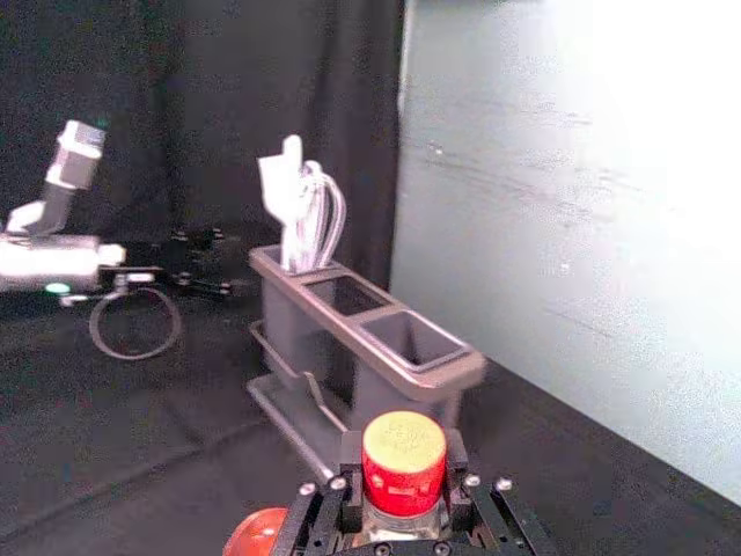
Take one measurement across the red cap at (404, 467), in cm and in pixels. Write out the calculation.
Physical size ≈ 3.1 cm
Endpoints: (404, 411), (404, 518)
Size in the image = 518 - 411 = 107 px
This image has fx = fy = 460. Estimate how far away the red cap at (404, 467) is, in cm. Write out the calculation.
Distance from the camera = focal length · physical size / size in the image = 460 · 3.1 / 107 = 13.3 cm
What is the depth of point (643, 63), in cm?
63.4
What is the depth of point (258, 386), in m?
0.471
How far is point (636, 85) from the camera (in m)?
0.646
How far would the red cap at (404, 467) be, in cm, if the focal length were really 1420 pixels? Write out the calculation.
Distance from the camera = focal length · physical size / size in the image = 1420 · 3.1 / 107 = 41.1 cm
